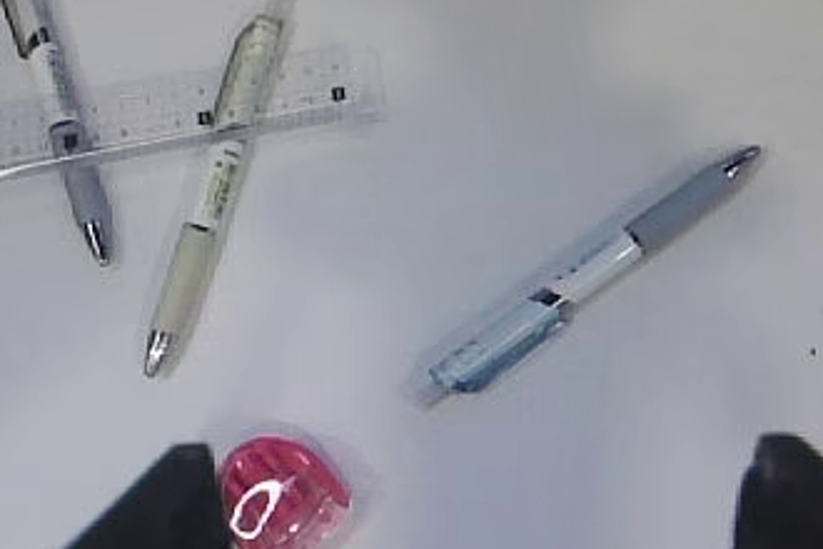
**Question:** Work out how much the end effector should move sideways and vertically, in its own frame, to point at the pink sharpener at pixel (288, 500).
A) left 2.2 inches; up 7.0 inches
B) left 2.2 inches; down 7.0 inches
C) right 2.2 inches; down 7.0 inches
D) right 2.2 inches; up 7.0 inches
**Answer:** B)

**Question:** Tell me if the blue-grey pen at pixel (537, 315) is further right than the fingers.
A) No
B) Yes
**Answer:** B)

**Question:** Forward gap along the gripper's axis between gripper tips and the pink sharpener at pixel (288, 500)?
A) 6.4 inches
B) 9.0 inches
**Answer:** B)

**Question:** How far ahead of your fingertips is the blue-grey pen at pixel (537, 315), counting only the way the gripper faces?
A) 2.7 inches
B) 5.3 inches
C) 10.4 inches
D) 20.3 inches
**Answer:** C)

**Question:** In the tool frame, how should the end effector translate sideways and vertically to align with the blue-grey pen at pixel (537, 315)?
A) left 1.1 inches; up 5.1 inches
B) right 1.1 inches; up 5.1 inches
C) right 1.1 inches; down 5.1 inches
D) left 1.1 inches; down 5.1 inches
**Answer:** C)

